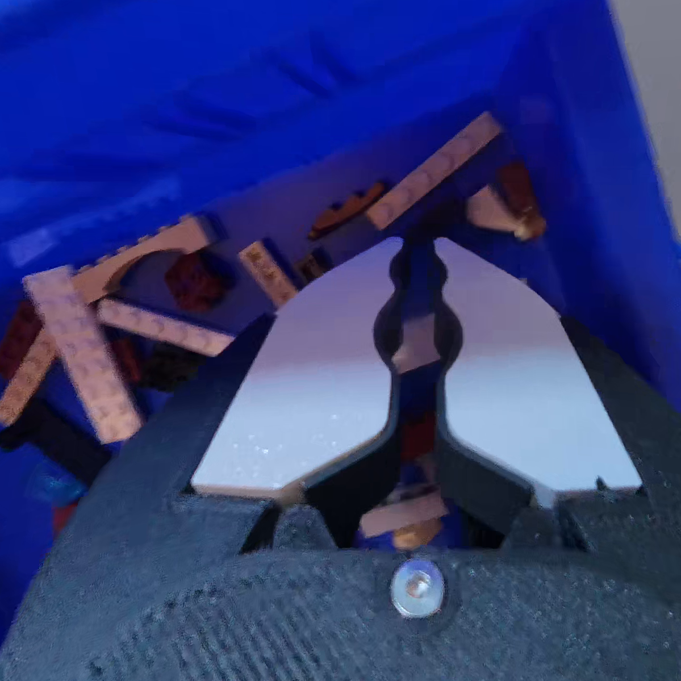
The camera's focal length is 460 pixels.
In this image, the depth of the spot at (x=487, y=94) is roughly 12 centimeters.
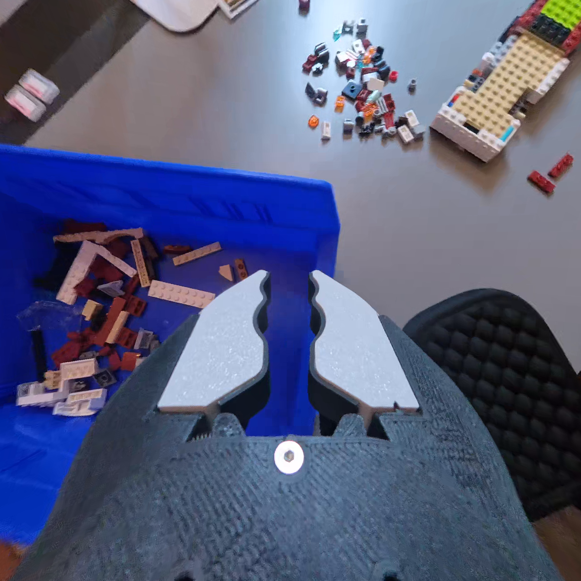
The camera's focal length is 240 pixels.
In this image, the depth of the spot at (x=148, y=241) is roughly 24 centimeters.
